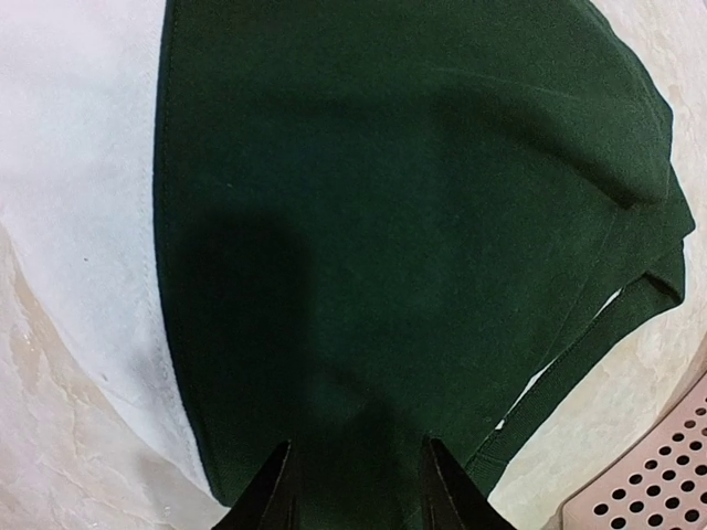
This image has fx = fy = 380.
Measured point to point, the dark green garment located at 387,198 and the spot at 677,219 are 161 millimetres apart.
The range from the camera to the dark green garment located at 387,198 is 119 millimetres.
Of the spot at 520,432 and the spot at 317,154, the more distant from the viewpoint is the spot at 520,432.
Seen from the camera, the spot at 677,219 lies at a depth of 147 millimetres.
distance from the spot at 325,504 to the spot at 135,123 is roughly 149 millimetres
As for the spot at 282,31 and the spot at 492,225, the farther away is the spot at 492,225.
